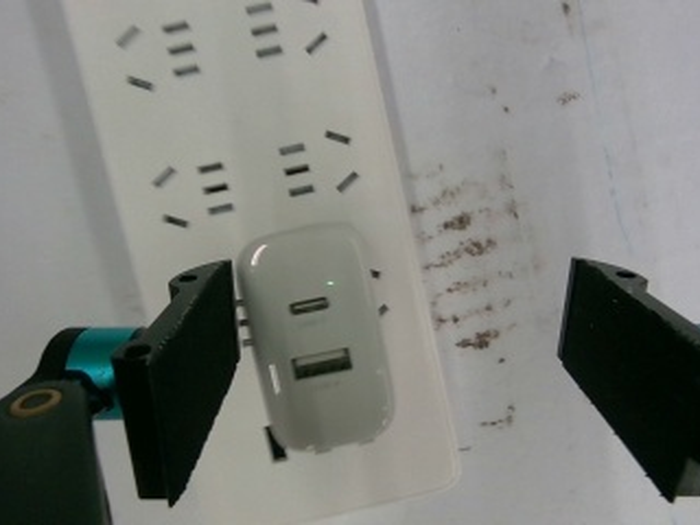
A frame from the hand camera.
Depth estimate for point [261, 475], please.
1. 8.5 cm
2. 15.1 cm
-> 2
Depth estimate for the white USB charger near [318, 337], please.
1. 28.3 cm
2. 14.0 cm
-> 2
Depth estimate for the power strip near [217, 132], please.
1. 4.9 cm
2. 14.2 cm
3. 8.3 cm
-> 2
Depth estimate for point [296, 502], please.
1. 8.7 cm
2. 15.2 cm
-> 2
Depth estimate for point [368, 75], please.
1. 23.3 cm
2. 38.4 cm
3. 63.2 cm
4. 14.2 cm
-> 4
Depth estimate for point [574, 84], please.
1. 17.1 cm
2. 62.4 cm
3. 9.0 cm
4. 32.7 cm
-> 1
